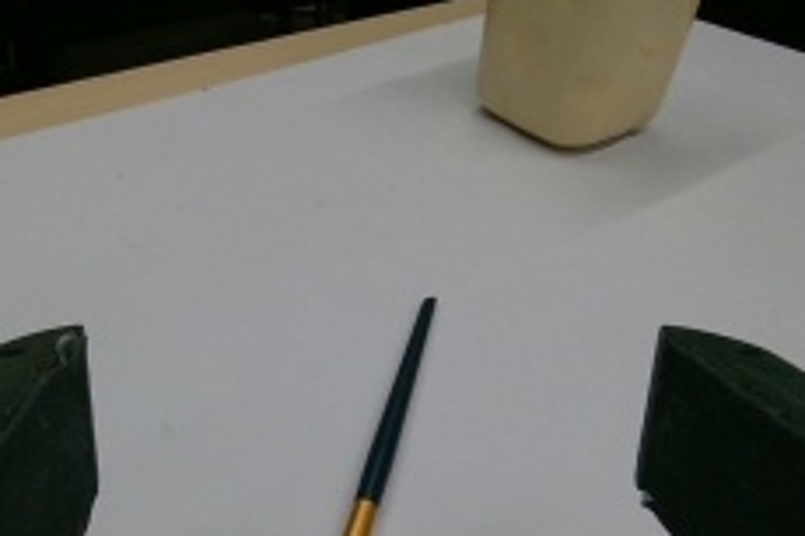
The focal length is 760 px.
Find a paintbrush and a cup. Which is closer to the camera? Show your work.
Paintbrush: at (386, 464), depth ≈ 23.4 cm
Cup: at (586, 43), depth ≈ 36.2 cm
Compare the depths: 23.4 < 36.2
Answer: paintbrush
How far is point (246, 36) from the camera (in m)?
1.150
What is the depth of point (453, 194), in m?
0.367
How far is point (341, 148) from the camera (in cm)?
39.8
